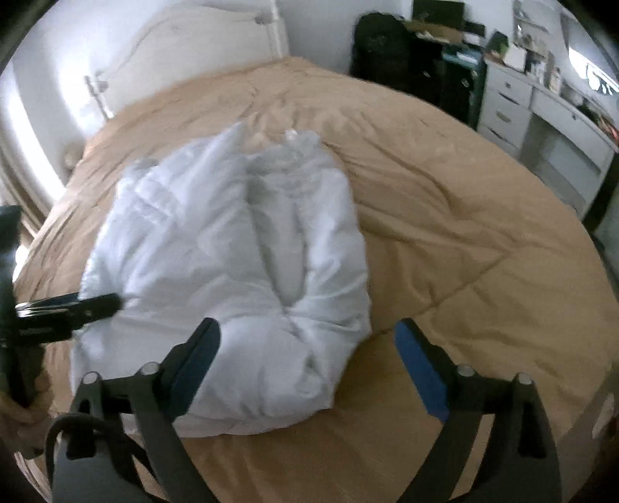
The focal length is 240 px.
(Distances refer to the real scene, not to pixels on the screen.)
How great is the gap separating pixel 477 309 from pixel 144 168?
0.439 metres

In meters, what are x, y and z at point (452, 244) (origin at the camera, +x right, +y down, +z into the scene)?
(0.157, -0.011, 0.221)

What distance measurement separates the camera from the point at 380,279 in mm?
214

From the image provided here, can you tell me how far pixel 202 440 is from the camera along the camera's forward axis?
143 mm

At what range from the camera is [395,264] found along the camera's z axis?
0.713 ft

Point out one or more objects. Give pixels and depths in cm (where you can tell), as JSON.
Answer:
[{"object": "tan bed", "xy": [445, 232], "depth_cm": 23.2}, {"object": "white jacket", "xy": [232, 271]}]

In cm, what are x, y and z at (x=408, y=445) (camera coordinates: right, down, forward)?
(8.0, 15.1, 12.8)

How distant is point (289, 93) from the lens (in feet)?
1.976

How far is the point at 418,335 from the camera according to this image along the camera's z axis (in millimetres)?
86

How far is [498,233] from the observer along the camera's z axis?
0.220 m

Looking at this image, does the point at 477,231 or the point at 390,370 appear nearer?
the point at 390,370

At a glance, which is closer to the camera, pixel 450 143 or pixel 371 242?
pixel 371 242

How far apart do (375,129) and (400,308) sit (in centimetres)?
34.8

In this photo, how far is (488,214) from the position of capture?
0.240m

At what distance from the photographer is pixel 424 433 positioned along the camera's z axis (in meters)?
0.130

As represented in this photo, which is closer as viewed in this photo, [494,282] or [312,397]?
[312,397]

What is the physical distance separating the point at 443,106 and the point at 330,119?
1.148 metres

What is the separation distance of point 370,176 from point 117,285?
1.056 feet
